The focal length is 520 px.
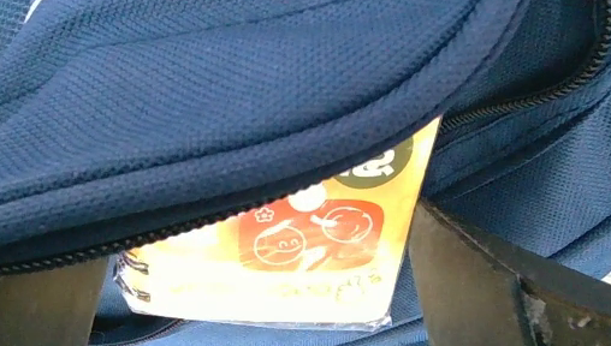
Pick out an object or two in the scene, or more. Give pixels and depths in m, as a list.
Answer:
- yellow-orange spiral notebook [284, 255]: 0.140 m

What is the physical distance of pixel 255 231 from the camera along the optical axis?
0.136 meters

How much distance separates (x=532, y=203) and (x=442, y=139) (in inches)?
1.17

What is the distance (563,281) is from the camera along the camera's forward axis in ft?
0.291

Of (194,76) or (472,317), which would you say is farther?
(472,317)

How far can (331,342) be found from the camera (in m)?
0.195

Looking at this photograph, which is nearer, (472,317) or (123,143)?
(123,143)

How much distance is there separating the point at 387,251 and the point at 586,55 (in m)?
0.065

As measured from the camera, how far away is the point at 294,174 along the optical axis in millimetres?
78

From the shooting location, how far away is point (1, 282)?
8.6cm

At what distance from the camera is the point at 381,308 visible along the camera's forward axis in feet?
0.501

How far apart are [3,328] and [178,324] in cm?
11.7

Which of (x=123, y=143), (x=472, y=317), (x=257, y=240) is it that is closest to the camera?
(x=123, y=143)

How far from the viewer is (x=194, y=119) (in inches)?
3.09

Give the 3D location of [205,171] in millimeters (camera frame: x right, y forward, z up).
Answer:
(-15, 76, 0)

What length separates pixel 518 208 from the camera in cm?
14.1

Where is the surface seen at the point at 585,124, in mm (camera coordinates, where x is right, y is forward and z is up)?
(66, 127, 12)

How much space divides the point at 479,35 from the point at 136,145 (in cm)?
5.6
